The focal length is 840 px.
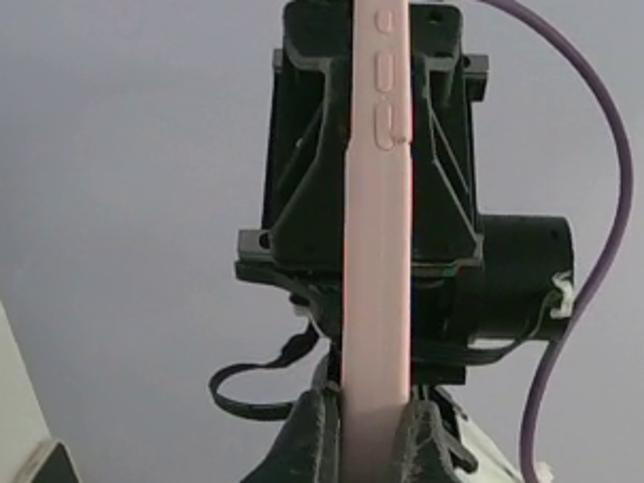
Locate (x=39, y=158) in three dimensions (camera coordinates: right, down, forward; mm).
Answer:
(-226, -65, 705)

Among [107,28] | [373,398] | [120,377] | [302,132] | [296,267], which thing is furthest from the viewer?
[120,377]

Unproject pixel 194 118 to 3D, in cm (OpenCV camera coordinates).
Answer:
(-10.1, -9.7, 69.5)

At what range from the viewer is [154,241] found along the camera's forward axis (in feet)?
2.358

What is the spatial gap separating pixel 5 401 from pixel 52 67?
0.261 metres

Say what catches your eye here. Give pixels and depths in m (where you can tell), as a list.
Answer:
- case (375, 181): 0.142 m
- purple cable (606, 254)

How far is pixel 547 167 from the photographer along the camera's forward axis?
71.3 cm

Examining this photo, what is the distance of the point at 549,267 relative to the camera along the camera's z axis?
0.345m

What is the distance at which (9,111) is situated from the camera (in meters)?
0.698

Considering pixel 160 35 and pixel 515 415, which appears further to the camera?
pixel 515 415

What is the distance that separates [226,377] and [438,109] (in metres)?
0.503

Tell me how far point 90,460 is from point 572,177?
1.641ft

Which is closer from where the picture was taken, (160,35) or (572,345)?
(160,35)

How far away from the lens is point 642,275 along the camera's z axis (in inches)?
29.03

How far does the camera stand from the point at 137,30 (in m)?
0.681

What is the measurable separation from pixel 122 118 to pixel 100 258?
0.387 ft

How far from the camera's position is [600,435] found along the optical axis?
781 mm

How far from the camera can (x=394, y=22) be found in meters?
0.155
